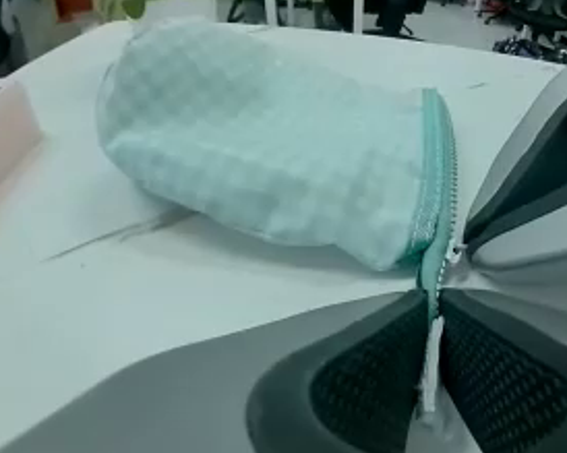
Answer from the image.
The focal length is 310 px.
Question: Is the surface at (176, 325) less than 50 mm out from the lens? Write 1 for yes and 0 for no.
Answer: 0

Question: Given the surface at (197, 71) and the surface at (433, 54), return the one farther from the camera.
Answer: The more distant is the surface at (433, 54).

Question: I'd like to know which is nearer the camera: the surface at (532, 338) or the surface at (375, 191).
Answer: Pretty sure it's the surface at (532, 338).

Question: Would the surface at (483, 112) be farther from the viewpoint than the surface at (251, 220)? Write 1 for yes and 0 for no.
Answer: 1

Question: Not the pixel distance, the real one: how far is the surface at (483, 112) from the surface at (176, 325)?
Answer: They're about 223 mm apart.

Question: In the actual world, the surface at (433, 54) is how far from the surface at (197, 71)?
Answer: Best guess: 232 mm.

